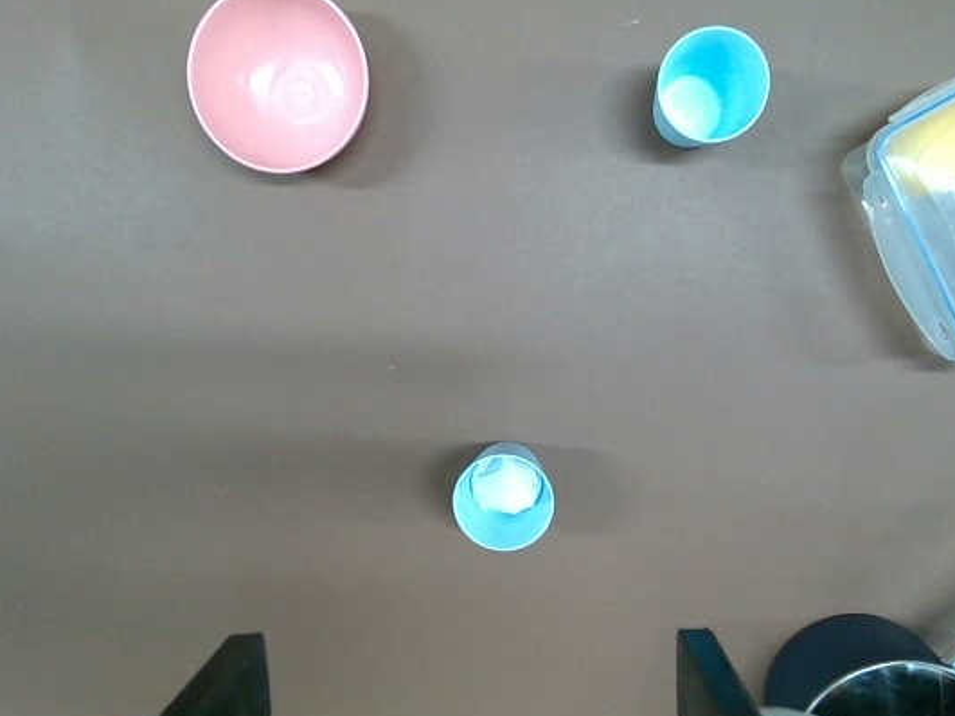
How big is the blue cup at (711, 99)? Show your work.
Real size ≈ 8.8 cm
Opposite edges: (711, 27), (711, 143)
Size in the image = 143 - 27 = 116 px
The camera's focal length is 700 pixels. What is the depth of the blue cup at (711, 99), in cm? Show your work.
Depth = focal length × real size / size in the image = 700 × 8.8 / 116 = 53.1 cm
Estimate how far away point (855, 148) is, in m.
0.55
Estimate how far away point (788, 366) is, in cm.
58.4
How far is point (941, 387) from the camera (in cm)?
58.4
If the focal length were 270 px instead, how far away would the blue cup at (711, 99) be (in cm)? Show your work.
Depth = focal length × real size / size in the image = 270 × 8.8 / 116 = 20.5 cm
